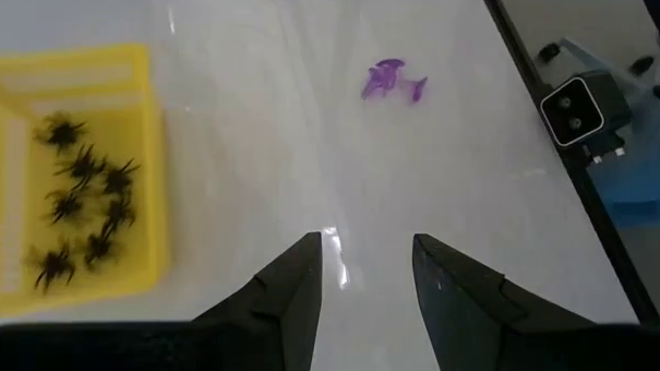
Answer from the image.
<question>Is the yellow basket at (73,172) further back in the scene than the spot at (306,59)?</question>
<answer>No.</answer>
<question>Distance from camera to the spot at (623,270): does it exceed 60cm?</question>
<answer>No.</answer>
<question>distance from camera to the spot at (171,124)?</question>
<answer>26.8cm from the camera.</answer>
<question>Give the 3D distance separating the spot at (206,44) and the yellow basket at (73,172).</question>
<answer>I'd say 13.9cm.</answer>
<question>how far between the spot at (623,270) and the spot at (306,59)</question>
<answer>The distance is about 30.0cm.</answer>
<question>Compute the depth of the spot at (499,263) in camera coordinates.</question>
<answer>That's 25.9cm.</answer>
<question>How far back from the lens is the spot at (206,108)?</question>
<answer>About 27.4cm.</answer>
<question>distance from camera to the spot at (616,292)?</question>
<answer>Close to 26.0cm.</answer>
